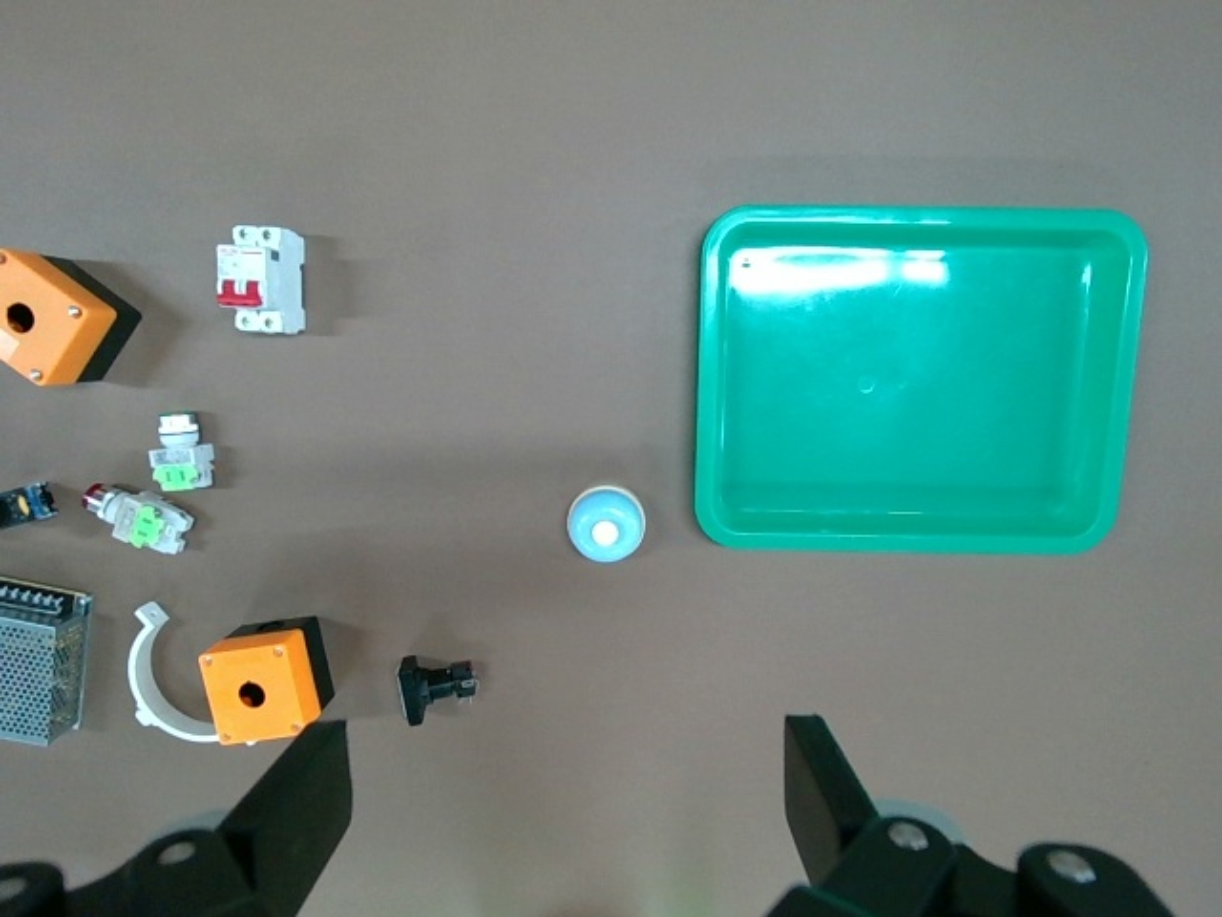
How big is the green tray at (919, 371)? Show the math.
Actual size ≈ 32.8 cm
Edge pixels: (699, 376), (1130, 382)
Size in the image = √((1130 - 699)² + (382 - 376)²) = 431 px
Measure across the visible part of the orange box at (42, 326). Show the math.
Actual size ≈ 9.4 cm
Edge pixels: (14, 370), (80, 269)
Size in the image = √((80 - 14)² + (370 - 269)²) = 121 px
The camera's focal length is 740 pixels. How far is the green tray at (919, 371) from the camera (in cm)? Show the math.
Depth = focal length · actual size / size in the image = 740 · 32.8 / 431 = 56.3 cm
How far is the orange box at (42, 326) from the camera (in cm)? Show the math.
Depth = focal length · actual size / size in the image = 740 · 9.4 / 121 = 57.5 cm
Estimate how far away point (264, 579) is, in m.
0.633
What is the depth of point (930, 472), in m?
0.601
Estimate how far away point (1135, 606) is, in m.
0.614
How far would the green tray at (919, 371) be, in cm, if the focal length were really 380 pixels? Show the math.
Depth = focal length · actual size / size in the image = 380 · 32.8 / 431 = 28.9 cm
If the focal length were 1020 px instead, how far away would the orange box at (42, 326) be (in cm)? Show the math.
Depth = focal length · actual size / size in the image = 1020 · 9.4 / 121 = 79.2 cm
